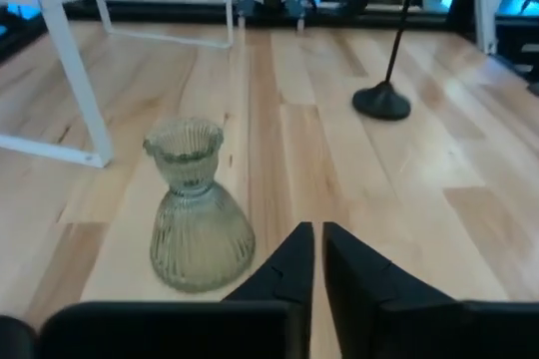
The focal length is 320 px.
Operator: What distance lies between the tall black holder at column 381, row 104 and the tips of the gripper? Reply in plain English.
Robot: Looks like 289 mm.
